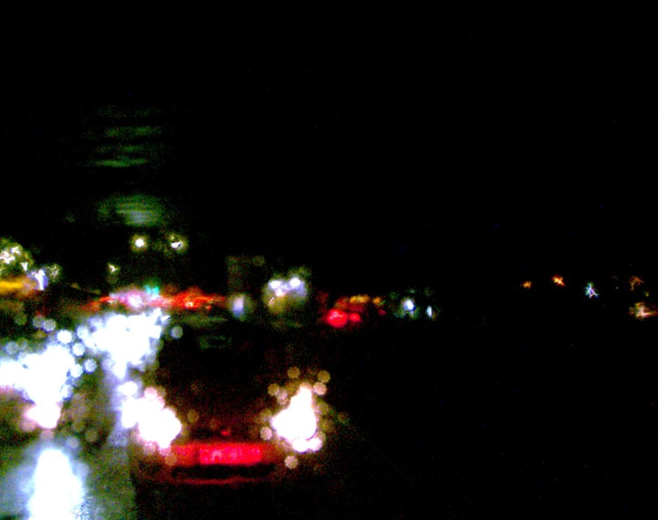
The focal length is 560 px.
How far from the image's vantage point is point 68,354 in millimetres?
8699

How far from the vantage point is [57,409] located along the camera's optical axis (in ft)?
25.2

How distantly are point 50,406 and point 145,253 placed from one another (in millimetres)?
72406

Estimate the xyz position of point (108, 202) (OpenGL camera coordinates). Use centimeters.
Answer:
(-689, 186, -1694)

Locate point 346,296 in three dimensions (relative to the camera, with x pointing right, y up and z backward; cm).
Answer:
(176, -463, -7375)

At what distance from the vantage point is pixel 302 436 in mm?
4782

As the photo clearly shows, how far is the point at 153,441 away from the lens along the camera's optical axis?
436cm

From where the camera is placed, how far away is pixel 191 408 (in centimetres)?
455

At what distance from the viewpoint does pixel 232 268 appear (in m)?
41.4

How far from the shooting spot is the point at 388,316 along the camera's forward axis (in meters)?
55.6

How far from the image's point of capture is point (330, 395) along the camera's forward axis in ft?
32.2

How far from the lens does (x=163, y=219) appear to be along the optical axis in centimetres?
2075

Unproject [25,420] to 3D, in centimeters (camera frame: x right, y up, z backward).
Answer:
(-436, -226, -731)
